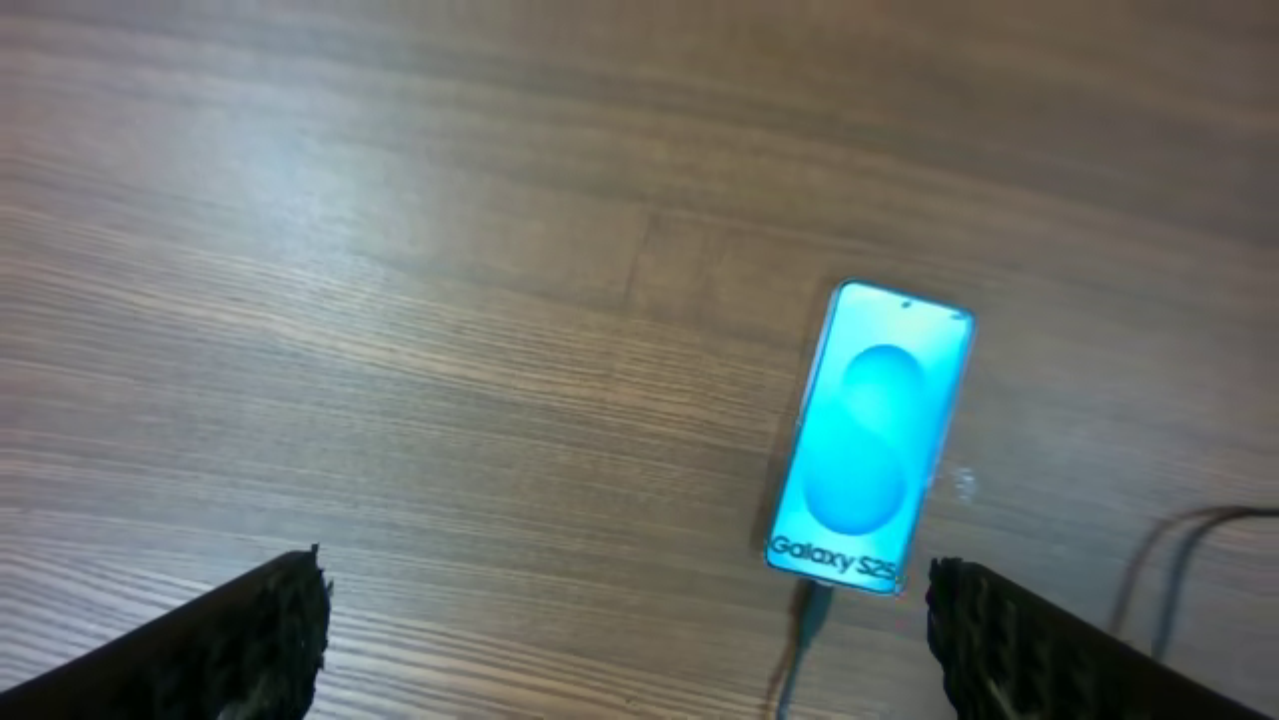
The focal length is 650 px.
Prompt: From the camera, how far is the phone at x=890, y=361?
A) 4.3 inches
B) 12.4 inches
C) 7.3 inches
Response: B) 12.4 inches

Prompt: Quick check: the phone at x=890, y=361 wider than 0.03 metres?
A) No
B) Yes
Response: B) Yes

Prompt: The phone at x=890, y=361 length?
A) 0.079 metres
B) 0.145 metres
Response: B) 0.145 metres

